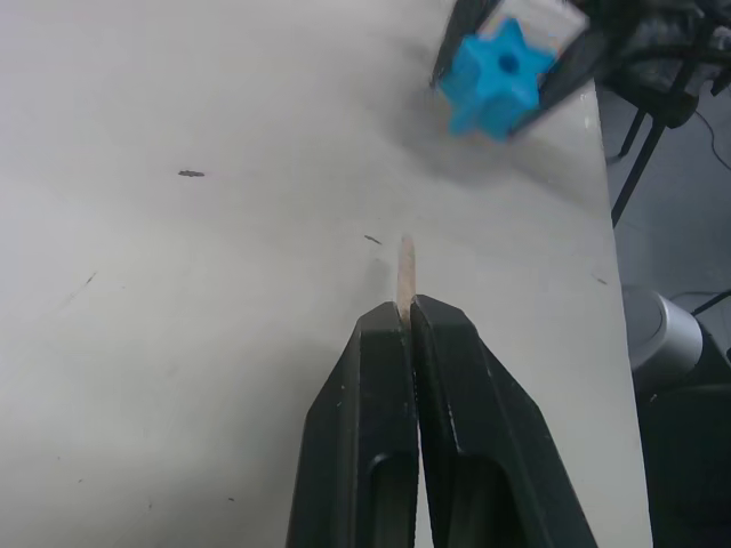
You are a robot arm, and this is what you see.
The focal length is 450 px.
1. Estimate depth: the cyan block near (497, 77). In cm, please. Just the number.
14.8
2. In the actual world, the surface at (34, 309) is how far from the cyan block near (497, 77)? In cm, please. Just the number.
14.8
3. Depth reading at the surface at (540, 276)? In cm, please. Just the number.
17.3
